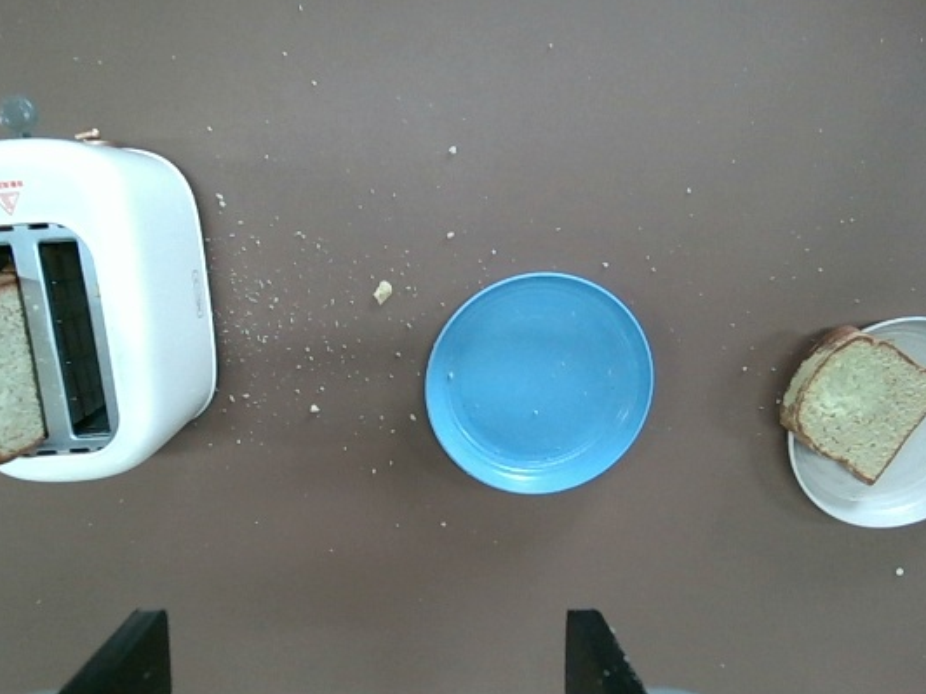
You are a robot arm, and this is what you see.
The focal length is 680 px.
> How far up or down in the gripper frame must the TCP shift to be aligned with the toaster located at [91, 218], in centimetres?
Up by 13.3 cm
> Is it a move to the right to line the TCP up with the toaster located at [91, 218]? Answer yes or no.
No
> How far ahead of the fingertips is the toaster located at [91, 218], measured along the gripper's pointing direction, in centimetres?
25.8 cm
